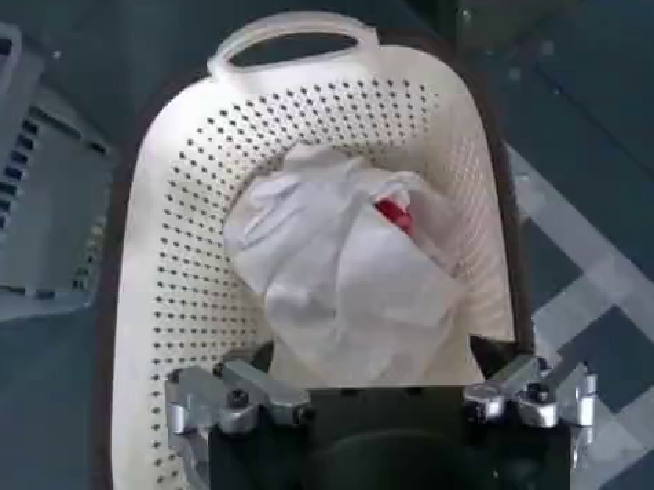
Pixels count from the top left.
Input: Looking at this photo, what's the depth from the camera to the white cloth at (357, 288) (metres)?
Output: around 0.424 m
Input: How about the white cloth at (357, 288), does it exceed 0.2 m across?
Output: yes
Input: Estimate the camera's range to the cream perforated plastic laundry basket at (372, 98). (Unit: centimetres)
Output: around 39.3 cm
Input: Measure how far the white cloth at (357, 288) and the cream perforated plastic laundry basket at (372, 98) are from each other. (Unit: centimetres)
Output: around 17.1 cm
